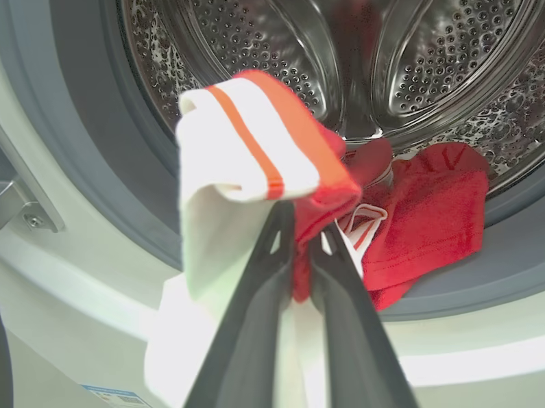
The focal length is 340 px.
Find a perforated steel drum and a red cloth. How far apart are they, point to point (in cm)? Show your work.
Perforated steel drum: at (435, 25), depth ≈ 43.1 cm
Red cloth: at (430, 234), depth ≈ 23.8 cm
Difference across the image ≈ 25.2 cm
Depth difference = 43.1 - 23.8 = 19.3 cm
Distance = √(difference across the image² + depth difference²) = √(25.2² + 19.3²) = 31.7 cm
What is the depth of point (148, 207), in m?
0.20
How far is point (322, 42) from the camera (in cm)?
45.7
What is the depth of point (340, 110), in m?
0.52
